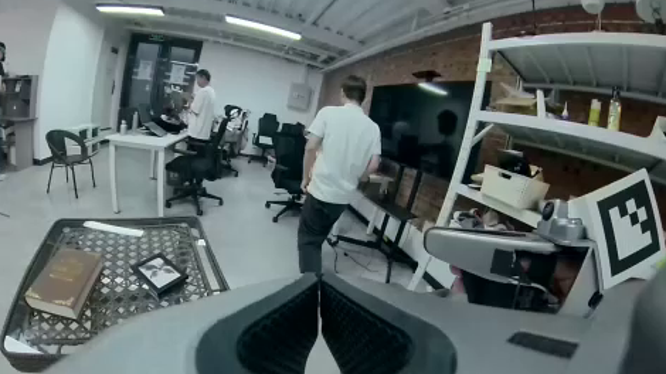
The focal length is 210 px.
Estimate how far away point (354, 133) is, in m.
1.288
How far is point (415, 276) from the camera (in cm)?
133.4
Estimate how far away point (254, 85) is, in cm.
483.0
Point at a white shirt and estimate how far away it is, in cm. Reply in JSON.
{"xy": [352, 139], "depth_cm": 128.8}
